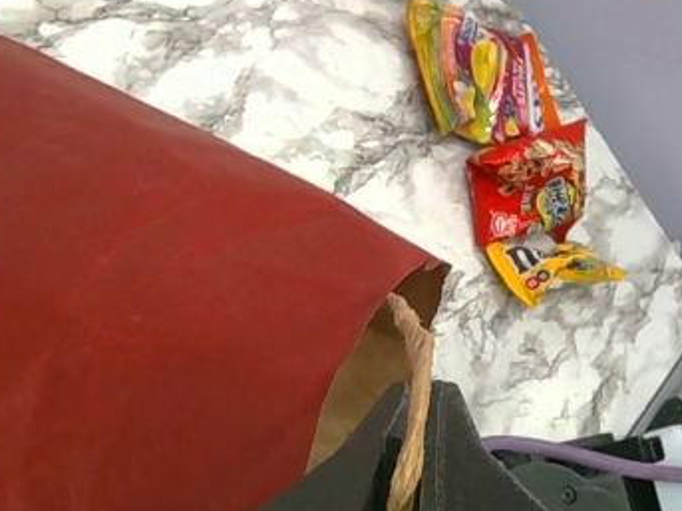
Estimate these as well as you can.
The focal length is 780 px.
Please tell me the depth of the spot at (x=675, y=197) as seen from the camera.
Answer:
~83.1 centimetres.
Along the viewing direction, how far away is the spot at (x=424, y=193)?
Answer:
~64.5 centimetres.
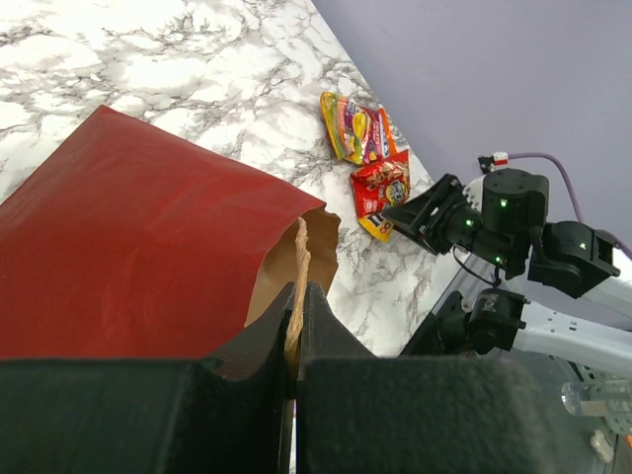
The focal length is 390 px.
Please tell me the depth of the spot at (x=432, y=39) as seen from the camera.
Answer:
~73.6 centimetres.
Along the viewing direction, how far away is the spot at (x=151, y=184)?
Answer:
~28.3 centimetres.
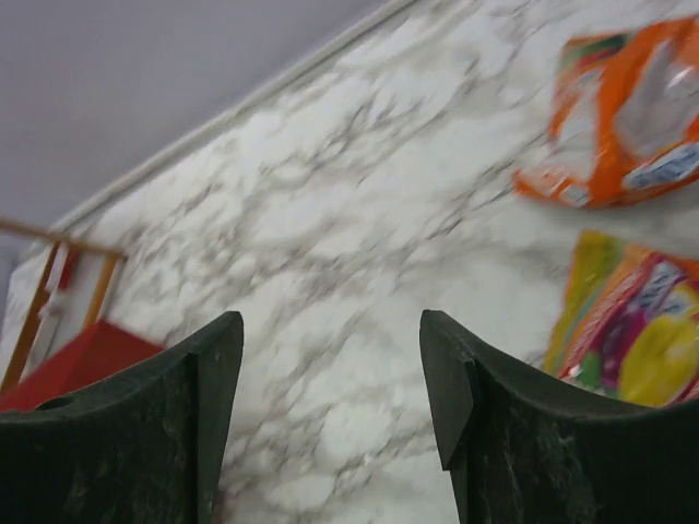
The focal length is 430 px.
Please tell me the depth of the spot at (x=369, y=373) as seen from the camera.
Answer:
~34.9 centimetres.
Along the viewing direction, how far away is the spot at (x=96, y=127)?
Answer:
~55.6 centimetres.
